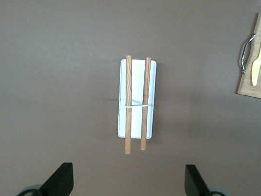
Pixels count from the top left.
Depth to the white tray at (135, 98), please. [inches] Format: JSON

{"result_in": 23.1}

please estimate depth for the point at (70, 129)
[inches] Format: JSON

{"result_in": 24.1}

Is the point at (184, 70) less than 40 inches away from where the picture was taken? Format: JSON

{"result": true}

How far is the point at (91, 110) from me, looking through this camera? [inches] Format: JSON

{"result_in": 23.7}

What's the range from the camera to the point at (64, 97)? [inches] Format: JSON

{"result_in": 23.6}

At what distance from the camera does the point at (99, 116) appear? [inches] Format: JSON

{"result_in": 23.7}

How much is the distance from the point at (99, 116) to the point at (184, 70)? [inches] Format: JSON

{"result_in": 11.7}

